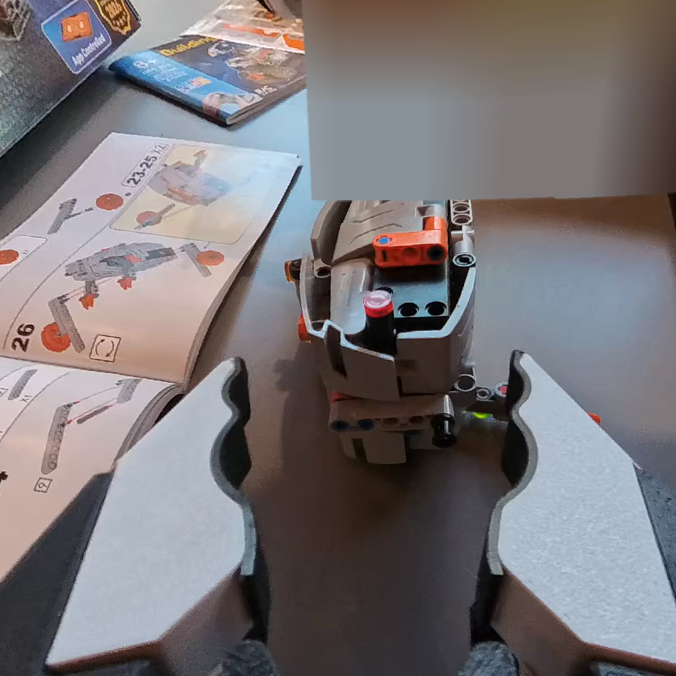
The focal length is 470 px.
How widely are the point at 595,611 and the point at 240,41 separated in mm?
478

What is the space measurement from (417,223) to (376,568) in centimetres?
11.7

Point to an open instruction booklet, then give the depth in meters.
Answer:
(74,323), 0.221 meters

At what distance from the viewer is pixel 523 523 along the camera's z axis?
7.2cm

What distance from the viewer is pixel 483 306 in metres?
0.230

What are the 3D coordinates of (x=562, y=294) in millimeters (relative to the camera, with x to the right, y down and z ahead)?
(117, -20, 234)

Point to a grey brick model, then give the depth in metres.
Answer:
(387, 329), 0.137 metres

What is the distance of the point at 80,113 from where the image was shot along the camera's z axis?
36.2 centimetres

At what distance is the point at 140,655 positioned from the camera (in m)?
0.059

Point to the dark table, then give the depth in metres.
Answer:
(579, 299), 0.231 metres

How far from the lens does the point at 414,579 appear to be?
14.8 centimetres

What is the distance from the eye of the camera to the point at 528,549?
67 millimetres

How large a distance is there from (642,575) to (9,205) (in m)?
0.341

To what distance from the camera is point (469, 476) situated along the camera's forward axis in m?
0.172

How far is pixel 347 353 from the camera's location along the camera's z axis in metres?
0.136

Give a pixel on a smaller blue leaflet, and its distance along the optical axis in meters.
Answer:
(213, 74), 0.391 meters

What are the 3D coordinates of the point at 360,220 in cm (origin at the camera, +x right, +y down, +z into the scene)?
(1.0, -3.9, 17.1)
